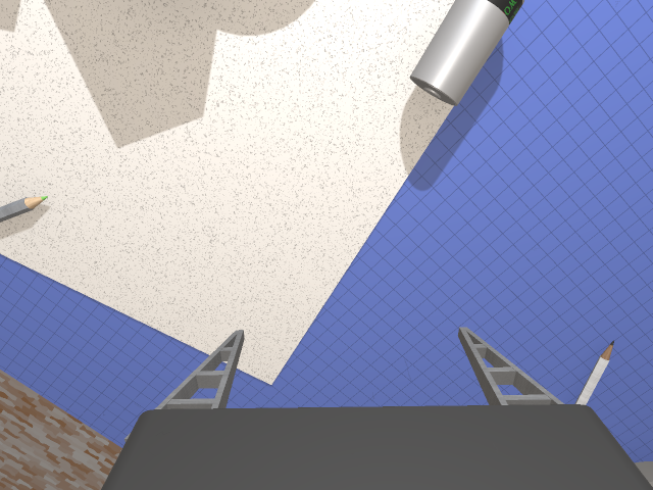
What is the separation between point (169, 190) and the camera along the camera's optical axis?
10.75 inches

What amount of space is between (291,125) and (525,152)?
15.6cm

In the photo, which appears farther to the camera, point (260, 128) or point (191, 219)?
point (191, 219)

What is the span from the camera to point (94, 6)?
0.775ft

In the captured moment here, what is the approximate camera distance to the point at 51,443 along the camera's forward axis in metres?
1.554

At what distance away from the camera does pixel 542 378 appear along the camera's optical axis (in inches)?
12.56

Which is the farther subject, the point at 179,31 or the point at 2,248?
the point at 2,248

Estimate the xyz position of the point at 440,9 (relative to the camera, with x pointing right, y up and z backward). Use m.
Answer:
(0.068, 0.140, -0.233)

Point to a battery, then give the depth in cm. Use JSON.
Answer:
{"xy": [462, 46], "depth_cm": 20.9}

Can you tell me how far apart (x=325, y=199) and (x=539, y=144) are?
14.5cm

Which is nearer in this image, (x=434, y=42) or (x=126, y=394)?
(x=434, y=42)

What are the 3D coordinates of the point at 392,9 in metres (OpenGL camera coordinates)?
(0.039, 0.140, -0.233)

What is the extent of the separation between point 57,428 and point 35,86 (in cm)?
174.1

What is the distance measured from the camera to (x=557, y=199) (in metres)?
0.270

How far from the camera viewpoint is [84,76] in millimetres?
250

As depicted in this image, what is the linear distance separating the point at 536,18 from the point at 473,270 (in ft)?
0.538

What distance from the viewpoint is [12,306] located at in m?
0.309

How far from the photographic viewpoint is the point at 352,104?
0.251 meters

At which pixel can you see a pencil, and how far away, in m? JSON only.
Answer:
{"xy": [595, 376], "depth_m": 0.310}
